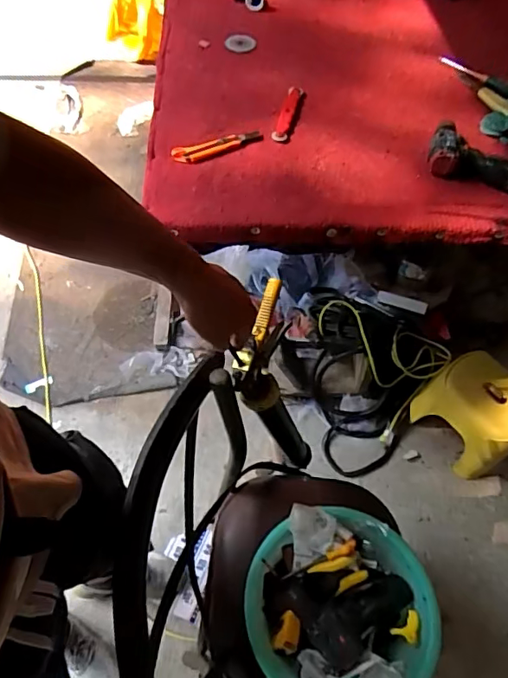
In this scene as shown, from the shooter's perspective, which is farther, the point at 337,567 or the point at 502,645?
the point at 502,645

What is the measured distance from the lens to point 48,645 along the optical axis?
0.58 meters

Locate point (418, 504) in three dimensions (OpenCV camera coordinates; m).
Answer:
(0.486, 0.494, 1.536)

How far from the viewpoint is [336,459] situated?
62.47 inches

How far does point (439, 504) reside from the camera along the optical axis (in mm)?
1556

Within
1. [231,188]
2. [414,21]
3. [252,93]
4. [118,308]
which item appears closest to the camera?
[231,188]

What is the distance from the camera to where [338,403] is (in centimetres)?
161.7

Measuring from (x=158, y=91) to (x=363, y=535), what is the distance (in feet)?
3.54

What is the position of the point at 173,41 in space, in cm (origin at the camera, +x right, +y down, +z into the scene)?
(-20.8, -75.9, 124.2)

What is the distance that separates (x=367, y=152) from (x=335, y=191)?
132 millimetres

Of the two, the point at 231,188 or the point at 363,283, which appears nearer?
the point at 231,188

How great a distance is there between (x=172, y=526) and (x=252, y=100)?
112.5 cm

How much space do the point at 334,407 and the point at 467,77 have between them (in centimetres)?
96.7

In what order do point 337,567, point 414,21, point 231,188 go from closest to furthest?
point 337,567
point 231,188
point 414,21

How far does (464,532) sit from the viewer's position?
4.858 ft

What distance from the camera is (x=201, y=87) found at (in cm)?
115.9

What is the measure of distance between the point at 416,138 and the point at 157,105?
594 millimetres

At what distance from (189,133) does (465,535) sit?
1.32m

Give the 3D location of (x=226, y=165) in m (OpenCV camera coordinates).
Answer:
(-0.060, -0.361, 1.025)

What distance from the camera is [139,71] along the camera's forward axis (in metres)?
2.37

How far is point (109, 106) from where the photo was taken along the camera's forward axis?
2.35 meters

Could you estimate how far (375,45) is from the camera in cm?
129.7

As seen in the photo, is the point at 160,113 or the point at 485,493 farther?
the point at 485,493
